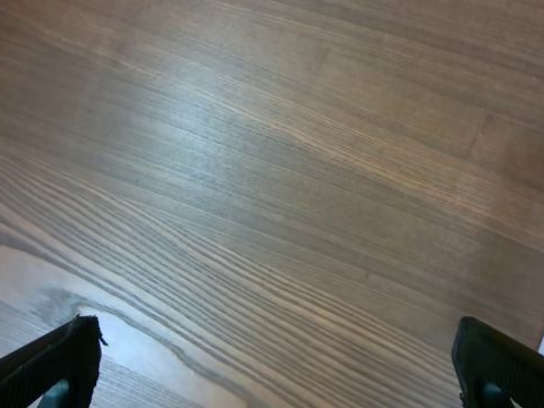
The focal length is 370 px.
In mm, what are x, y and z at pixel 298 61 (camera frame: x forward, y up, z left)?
(368, 142, -27)

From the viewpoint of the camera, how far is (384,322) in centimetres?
34.3

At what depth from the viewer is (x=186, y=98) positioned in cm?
37.8

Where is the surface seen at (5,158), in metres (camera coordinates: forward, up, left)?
(0.397, 0.049, 0.286)

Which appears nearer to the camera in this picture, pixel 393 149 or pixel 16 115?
pixel 393 149

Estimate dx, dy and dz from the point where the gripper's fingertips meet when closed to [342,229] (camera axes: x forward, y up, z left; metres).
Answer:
(0.257, 0.009, -0.067)

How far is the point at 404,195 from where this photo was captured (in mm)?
348

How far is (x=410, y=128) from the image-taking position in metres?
0.352

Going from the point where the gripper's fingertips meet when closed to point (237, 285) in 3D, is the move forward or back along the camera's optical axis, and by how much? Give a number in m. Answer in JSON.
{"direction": "forward", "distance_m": 0.265}

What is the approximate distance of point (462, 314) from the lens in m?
0.335

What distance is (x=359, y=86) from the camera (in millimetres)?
360

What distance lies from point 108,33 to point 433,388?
0.482 meters

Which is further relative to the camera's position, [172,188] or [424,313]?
[172,188]

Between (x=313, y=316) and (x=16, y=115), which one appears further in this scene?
(x=16, y=115)

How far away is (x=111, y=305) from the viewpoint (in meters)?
0.374

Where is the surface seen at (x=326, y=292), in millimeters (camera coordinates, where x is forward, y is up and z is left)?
(350, -85, -53)

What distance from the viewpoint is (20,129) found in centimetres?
39.7

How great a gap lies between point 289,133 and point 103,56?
0.216 meters

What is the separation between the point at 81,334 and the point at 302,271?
0.280 meters

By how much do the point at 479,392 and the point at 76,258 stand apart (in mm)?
388

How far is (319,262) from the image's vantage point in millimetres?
353

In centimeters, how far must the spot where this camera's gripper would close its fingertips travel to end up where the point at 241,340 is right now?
28.1

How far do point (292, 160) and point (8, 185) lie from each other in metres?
0.304

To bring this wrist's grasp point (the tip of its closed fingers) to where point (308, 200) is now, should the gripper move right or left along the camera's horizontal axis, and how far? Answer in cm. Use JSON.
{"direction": "right", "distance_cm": 3.5}

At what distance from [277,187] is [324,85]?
112 mm
